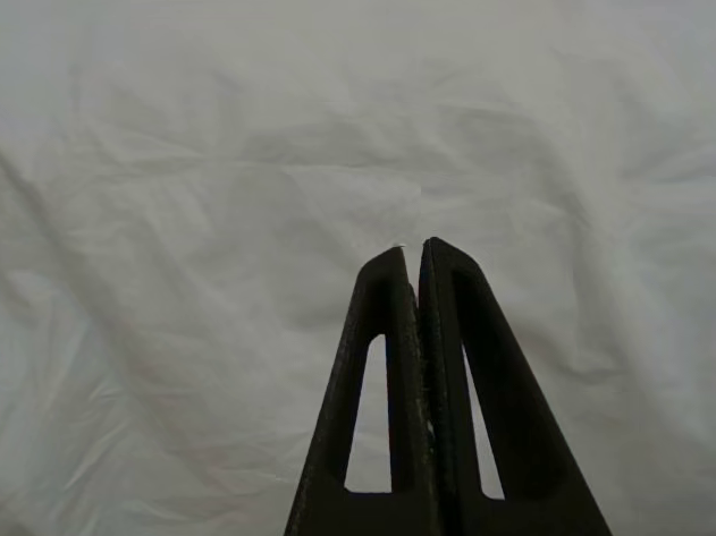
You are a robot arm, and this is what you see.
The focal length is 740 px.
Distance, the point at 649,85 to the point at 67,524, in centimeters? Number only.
45.7

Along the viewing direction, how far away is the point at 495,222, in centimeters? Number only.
42.2

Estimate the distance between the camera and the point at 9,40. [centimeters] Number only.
46.3

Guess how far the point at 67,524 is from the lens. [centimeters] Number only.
48.8

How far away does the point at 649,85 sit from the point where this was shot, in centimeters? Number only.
42.5

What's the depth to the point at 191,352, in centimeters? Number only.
43.6

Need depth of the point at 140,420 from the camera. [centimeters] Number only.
47.9

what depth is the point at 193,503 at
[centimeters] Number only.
47.8

